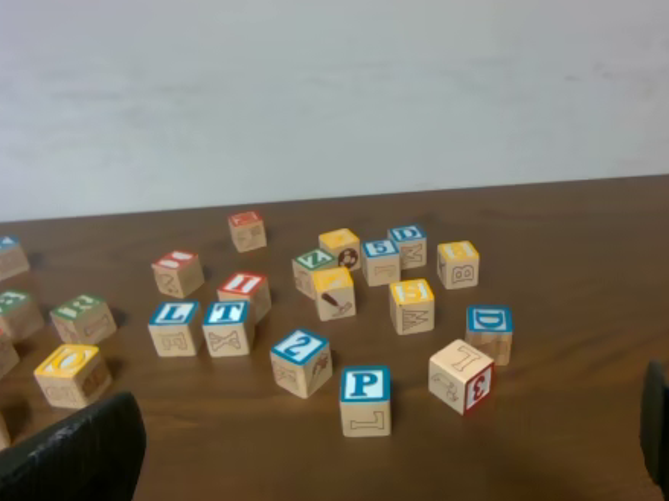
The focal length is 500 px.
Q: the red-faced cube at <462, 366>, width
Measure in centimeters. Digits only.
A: 4.2
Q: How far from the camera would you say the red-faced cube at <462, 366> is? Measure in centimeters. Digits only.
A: 30.9
